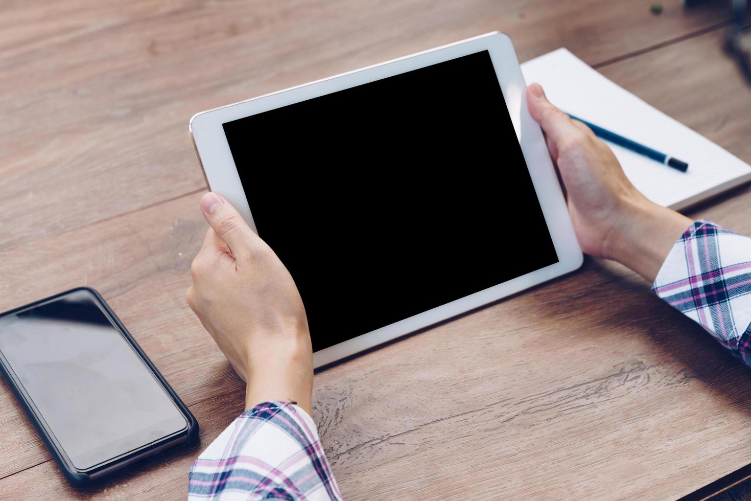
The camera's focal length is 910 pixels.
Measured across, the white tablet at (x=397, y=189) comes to 0.201m.
